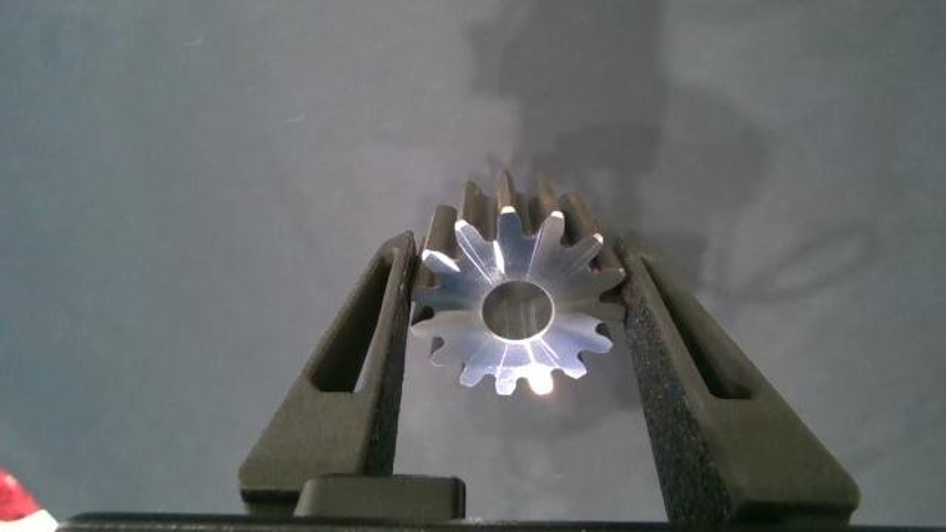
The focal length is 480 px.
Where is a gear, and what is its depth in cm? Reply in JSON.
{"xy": [513, 302], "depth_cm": 11.0}
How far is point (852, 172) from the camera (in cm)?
16.3
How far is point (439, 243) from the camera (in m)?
0.107
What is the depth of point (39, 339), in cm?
25.3
